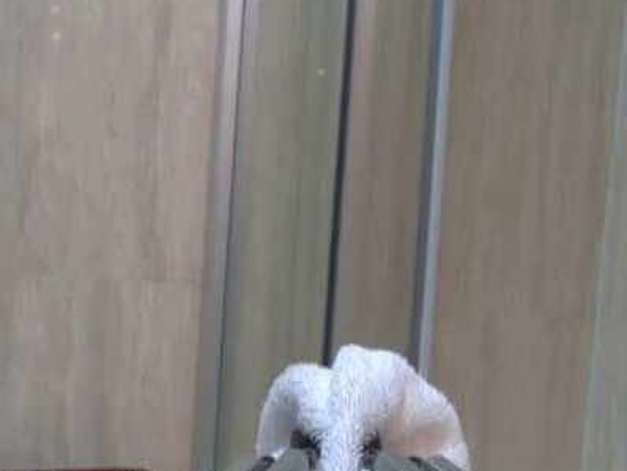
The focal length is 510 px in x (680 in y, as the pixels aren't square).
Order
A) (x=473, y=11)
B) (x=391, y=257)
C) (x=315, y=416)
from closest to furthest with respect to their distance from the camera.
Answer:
(x=315, y=416) → (x=391, y=257) → (x=473, y=11)

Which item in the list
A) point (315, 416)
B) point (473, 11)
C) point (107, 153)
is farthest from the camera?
point (473, 11)

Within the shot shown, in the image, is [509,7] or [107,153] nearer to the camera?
[107,153]

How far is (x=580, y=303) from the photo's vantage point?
1.080 meters

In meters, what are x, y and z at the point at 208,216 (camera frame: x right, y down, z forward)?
(-0.152, -0.020, 0.754)

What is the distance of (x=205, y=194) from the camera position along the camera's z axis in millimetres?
765

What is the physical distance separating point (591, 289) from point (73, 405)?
39.02 inches

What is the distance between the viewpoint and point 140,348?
0.736 m

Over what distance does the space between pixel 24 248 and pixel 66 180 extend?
8.7 centimetres

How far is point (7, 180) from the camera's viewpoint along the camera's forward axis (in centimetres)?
67.0

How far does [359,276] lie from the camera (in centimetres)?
43.0

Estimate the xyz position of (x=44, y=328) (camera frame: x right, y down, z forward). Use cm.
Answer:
(-36.3, 9.5, 68.7)

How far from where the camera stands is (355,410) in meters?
0.198

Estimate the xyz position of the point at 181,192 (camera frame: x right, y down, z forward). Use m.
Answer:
(-0.192, -0.046, 0.758)

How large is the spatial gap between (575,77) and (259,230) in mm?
723

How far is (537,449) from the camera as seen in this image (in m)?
1.052

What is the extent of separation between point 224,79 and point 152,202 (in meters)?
0.168

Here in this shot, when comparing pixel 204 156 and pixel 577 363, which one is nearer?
pixel 204 156

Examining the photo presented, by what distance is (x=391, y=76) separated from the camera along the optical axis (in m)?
0.423

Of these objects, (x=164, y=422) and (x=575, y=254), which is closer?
(x=164, y=422)

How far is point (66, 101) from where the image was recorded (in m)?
0.697

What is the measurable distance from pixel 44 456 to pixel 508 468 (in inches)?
33.01

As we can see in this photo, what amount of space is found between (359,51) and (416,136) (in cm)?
8.3
